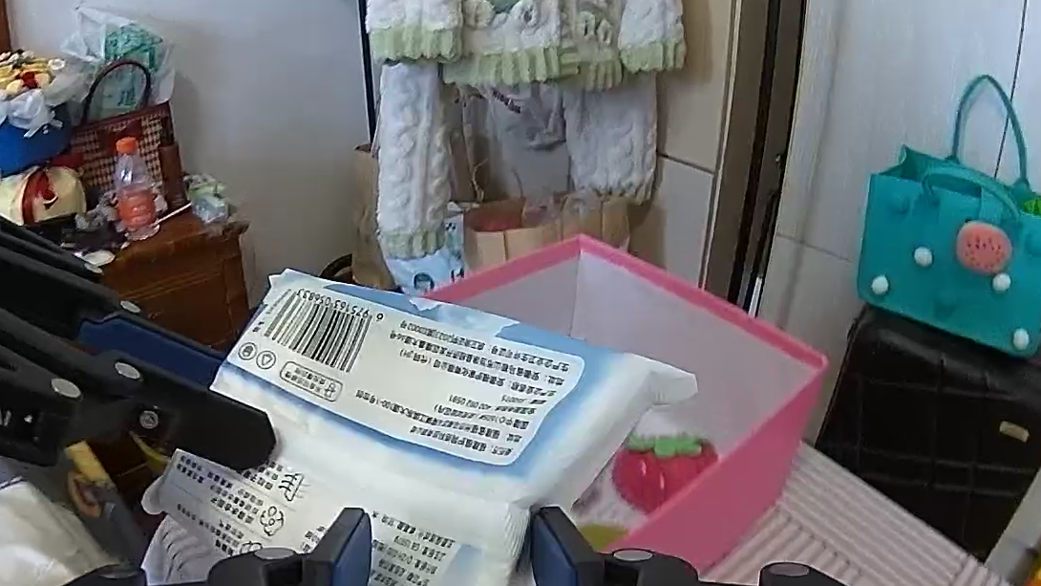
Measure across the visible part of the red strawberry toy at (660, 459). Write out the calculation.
Actual span ≈ 5.7 cm
Edge pixels: (619, 493), (691, 436)
Apparent span = √((691 − 619)² + (493 − 436)²) = 92 px
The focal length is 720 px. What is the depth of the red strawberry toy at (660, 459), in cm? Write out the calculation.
Distance = focal length × actual span / apparent span = 720 × 5.7 / 92 = 44.6 cm
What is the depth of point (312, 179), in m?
1.629
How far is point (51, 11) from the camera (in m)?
1.086
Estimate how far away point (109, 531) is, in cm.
88.3
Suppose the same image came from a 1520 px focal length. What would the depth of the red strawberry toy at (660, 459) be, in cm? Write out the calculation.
Distance = focal length × actual span / apparent span = 1520 × 5.7 / 92 = 94.2 cm
